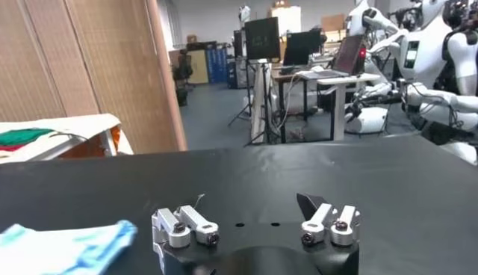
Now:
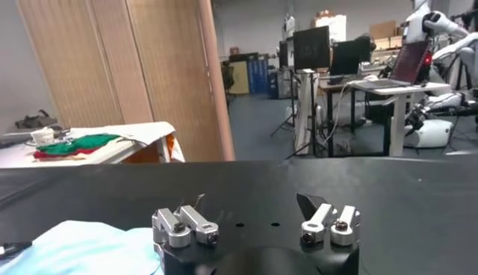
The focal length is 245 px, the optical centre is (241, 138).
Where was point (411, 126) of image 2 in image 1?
[352, 114]
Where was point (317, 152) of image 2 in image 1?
[270, 140]
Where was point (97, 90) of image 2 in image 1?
[30, 78]
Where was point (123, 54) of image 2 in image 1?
[59, 39]
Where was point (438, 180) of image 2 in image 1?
[346, 161]
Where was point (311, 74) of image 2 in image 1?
[263, 64]
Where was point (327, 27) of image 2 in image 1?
[276, 18]
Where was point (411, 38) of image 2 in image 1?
[353, 32]
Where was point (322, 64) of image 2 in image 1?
[272, 55]
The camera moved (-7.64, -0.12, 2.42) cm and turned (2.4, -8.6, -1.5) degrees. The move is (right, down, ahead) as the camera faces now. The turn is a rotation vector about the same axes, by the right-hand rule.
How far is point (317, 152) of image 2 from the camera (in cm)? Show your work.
Same point in image 1: (270, 140)
Lens distortion: small
With the camera's turn undone = (270, 140) rotated by (-2.4, 8.6, 1.5) degrees = (308, 152)
Parallax in x = 308 − 317 = -9 px, too small to triangulate
Depth by eye ≈ 258.5 cm
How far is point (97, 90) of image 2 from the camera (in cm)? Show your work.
Same point in image 1: (30, 78)
Lens distortion: small
With the camera's turn undone = (30, 78) rotated by (-2.4, 8.6, 1.5) degrees = (90, 90)
Parallax in x = 90 − 97 = -7 px, too small to triangulate
Depth by eye ≈ 190.2 cm
